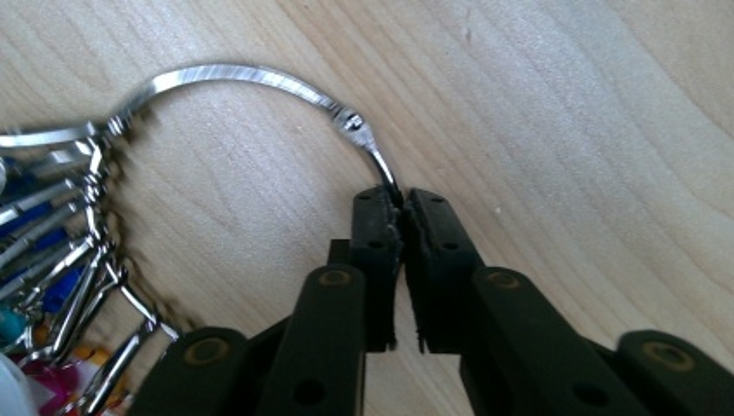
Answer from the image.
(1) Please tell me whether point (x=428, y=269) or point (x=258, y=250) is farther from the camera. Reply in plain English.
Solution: Out of point (x=428, y=269) and point (x=258, y=250), the one further from the camera is point (x=258, y=250).
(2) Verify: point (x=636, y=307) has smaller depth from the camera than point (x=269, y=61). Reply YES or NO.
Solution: NO
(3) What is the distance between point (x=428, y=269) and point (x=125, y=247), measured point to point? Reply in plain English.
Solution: The straight-line distance between point (x=428, y=269) and point (x=125, y=247) is 9.4 centimetres.
